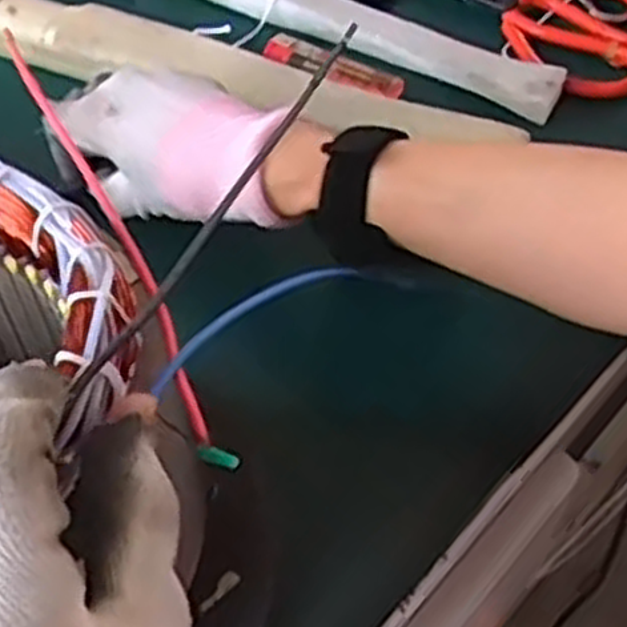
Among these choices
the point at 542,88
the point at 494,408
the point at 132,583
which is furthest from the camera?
the point at 542,88

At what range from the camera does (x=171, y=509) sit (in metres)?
0.257

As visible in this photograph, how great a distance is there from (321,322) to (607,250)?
0.183 metres

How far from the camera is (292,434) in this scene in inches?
20.63

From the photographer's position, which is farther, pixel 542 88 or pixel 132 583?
pixel 542 88

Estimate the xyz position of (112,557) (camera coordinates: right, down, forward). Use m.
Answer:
(-0.048, 0.059, 0.247)

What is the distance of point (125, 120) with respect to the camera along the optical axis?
0.447 m

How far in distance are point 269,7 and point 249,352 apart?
0.734 feet

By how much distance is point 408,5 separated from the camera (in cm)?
60.2

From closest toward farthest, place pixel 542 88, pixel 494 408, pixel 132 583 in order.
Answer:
pixel 132 583
pixel 494 408
pixel 542 88

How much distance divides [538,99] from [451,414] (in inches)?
7.43

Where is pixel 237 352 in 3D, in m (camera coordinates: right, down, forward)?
(-0.039, 0.019, 0.514)

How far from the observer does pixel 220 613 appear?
402mm

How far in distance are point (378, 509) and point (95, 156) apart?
0.234 meters

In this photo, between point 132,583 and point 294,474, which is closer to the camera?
point 132,583

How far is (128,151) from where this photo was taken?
44.9cm

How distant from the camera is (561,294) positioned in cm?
37.4

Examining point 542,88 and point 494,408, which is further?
point 542,88

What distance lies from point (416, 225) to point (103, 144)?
0.522ft

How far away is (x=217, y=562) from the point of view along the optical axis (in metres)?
0.408

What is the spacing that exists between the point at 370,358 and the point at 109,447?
0.844 feet

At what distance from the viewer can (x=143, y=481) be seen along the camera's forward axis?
25.4 cm

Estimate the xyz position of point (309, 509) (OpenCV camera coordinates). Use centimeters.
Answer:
(-0.1, 10.3, 53.1)
